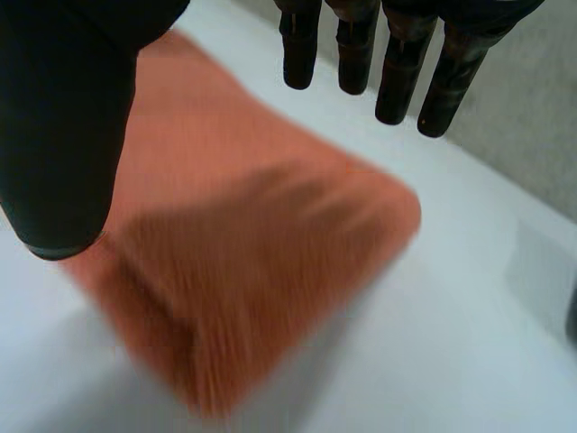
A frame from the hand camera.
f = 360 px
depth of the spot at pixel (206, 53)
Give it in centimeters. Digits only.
41.7

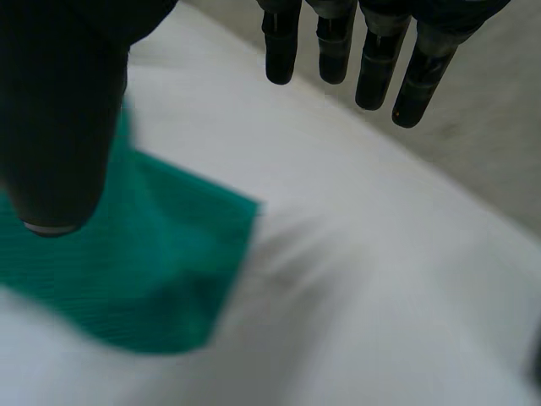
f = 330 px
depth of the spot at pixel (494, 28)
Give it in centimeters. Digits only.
52.5

